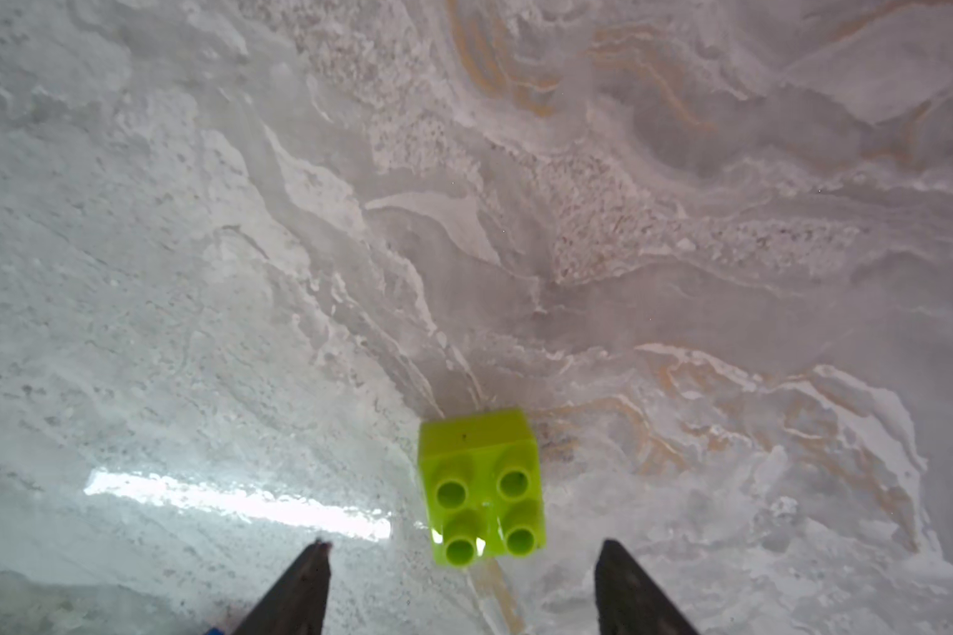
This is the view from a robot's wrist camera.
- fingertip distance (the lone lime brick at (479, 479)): 2.1 centimeters.
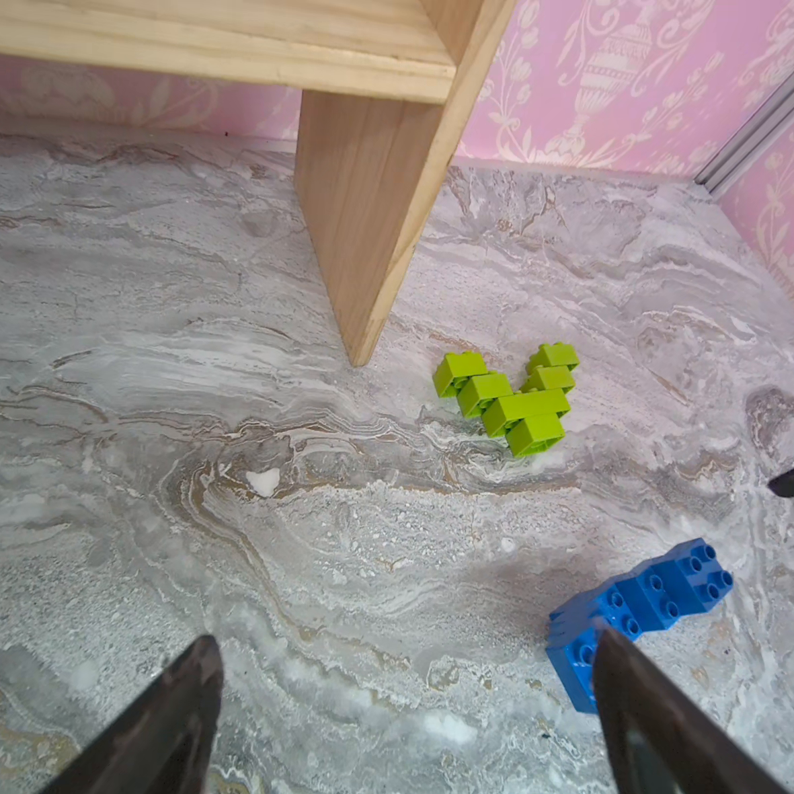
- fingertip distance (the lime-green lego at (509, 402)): 27.2 centimeters.
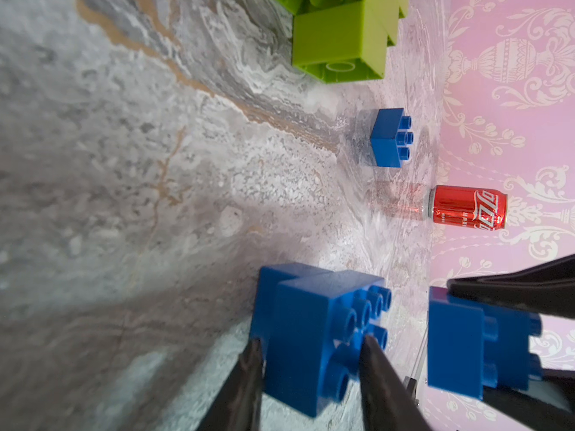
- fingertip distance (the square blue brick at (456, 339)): 6.0 centimeters.
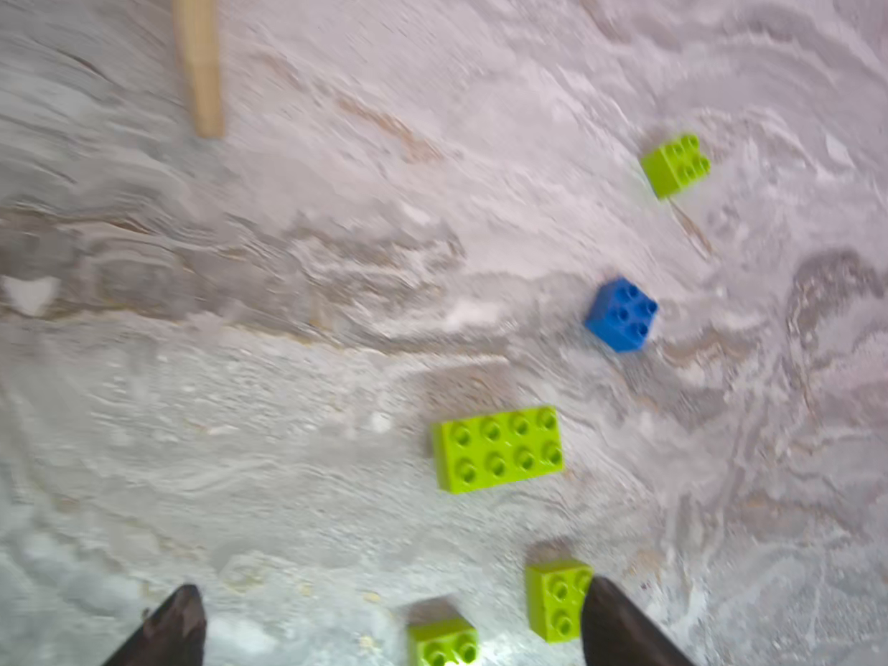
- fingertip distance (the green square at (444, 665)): 17.2 centimeters.
